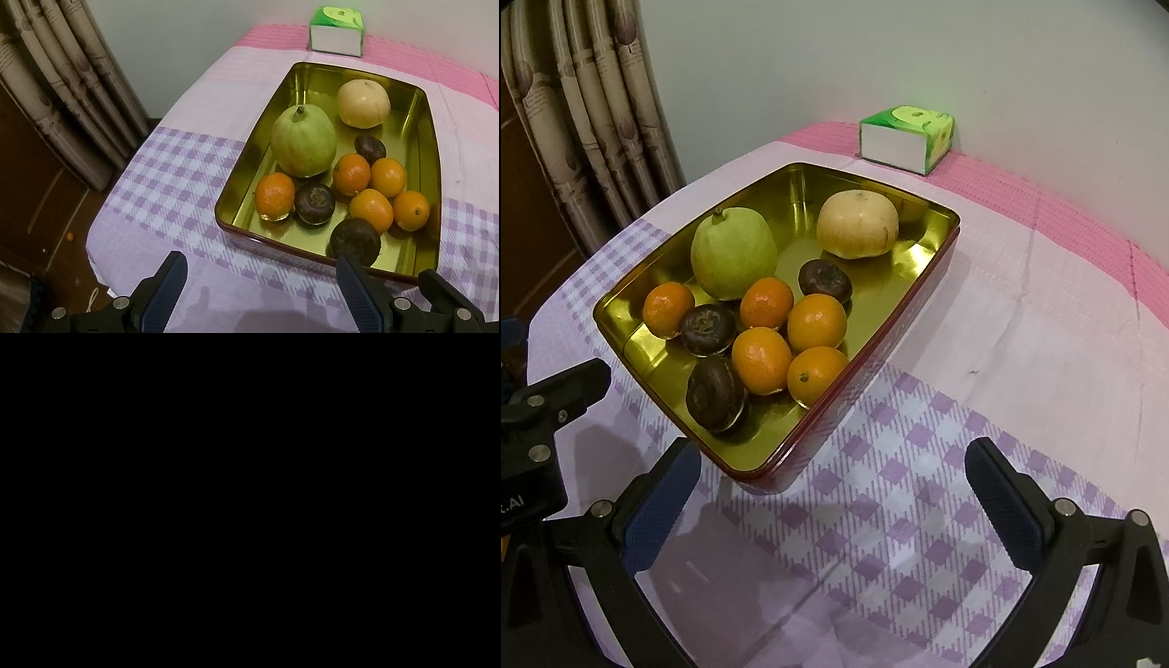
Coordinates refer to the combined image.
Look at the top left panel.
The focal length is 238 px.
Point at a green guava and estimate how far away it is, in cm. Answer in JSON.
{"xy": [303, 146], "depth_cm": 19.3}
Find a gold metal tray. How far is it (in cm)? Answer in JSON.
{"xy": [431, 146], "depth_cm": 19.0}
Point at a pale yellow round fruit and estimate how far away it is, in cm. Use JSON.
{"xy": [364, 105], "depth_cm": 23.1}
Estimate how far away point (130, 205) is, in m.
0.252
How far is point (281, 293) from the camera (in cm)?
18.4
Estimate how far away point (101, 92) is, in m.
0.742
